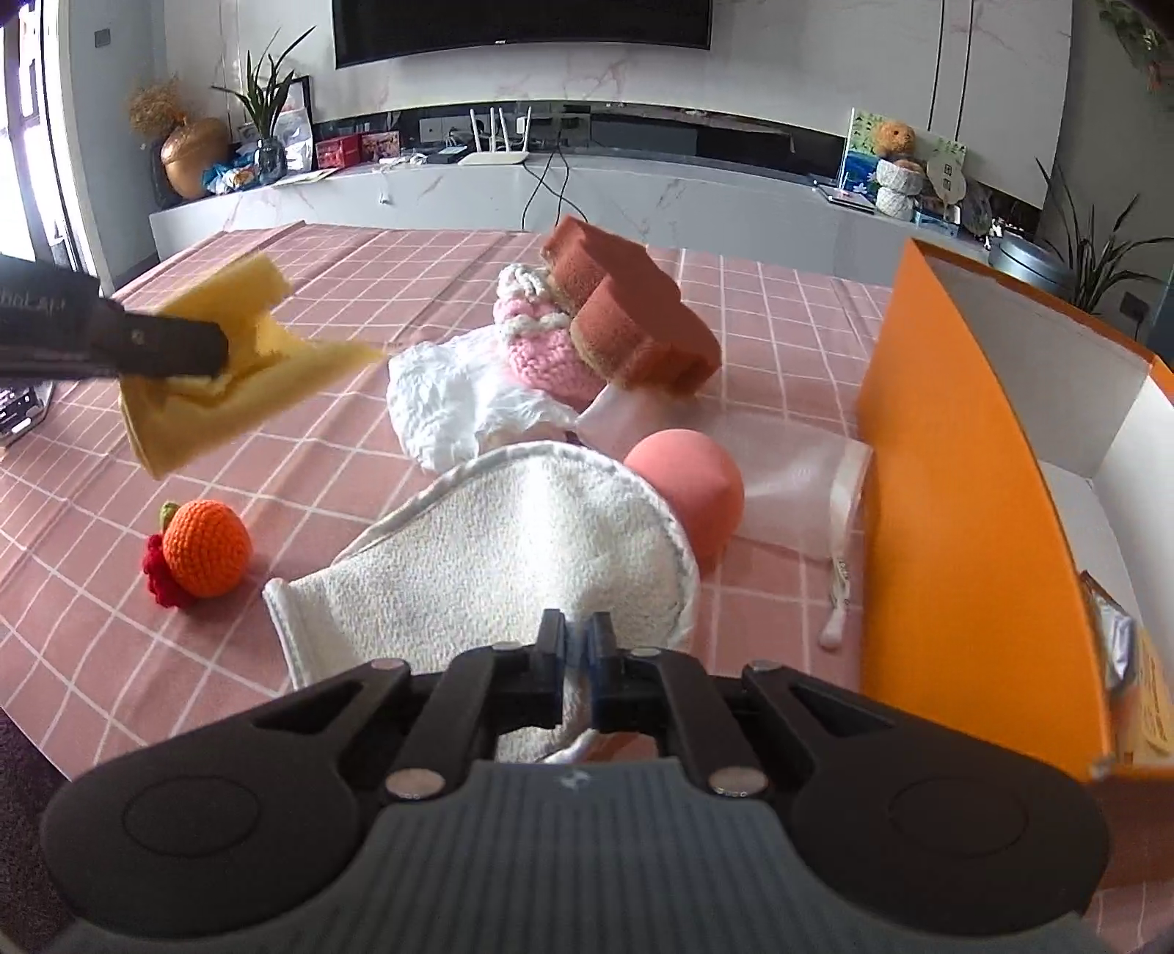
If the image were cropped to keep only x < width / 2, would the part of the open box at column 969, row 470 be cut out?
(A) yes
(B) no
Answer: A
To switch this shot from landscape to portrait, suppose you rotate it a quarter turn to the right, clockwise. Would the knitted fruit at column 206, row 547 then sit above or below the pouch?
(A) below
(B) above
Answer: B
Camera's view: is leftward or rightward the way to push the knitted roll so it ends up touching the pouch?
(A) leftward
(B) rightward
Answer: B
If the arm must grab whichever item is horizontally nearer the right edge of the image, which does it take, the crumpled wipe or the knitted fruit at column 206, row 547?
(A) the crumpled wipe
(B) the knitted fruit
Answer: A
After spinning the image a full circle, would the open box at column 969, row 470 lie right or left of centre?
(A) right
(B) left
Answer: A
